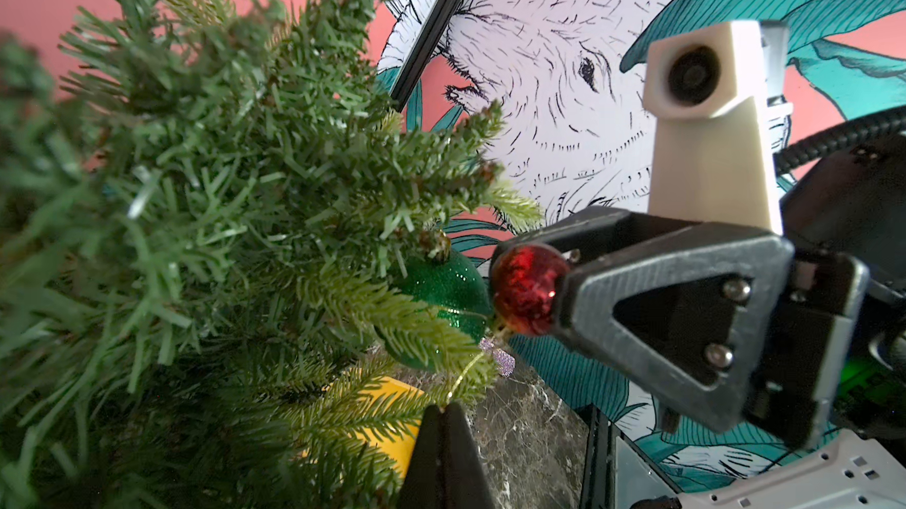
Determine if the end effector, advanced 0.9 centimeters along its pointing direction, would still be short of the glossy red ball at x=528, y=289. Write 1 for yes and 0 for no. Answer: 1
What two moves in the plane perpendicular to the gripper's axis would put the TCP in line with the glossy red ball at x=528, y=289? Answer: In the end effector's frame, pointing the fingers straight at the glossy red ball at x=528, y=289 calls for a shift of 2.5 centimeters right and 2.7 centimeters up.
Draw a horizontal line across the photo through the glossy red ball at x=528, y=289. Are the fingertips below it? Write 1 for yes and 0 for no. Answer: 1.
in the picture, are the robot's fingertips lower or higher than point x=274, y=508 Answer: In the picture, the robot's fingertips appear higher than point x=274, y=508.
